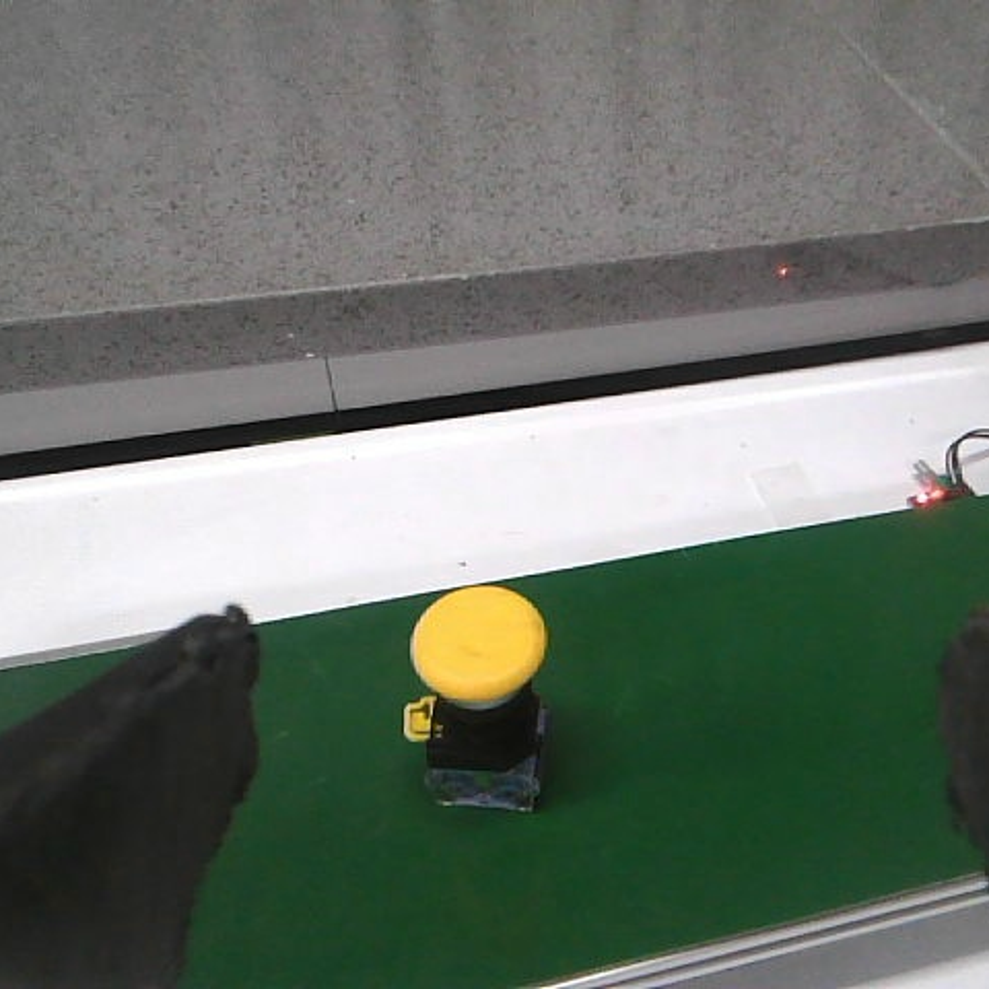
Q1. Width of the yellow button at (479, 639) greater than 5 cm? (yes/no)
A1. no

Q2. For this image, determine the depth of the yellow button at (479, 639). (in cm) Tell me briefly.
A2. The camera sees the yellow button at (479, 639) at a depth of 27.5 cm.

